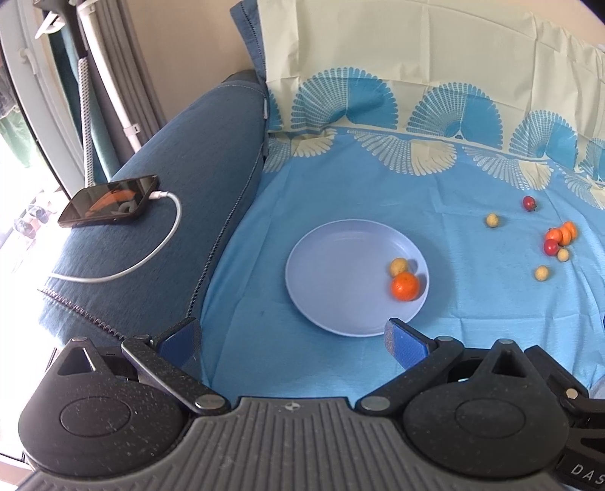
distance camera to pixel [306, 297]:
359 mm
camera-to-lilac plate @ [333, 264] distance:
395 mm
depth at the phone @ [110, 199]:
291 mm
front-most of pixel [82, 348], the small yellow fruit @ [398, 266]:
pixel [82, 348]
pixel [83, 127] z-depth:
495 mm
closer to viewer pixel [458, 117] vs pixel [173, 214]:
pixel [173, 214]
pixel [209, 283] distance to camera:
385 mm
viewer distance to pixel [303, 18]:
465 mm
